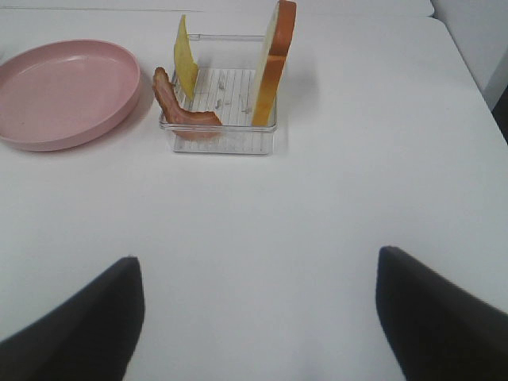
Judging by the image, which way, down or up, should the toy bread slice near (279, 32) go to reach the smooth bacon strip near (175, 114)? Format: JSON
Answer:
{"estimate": "down"}
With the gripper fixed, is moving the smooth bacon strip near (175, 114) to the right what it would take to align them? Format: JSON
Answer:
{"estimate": true}
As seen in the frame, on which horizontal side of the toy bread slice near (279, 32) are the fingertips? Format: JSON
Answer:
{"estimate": "left"}
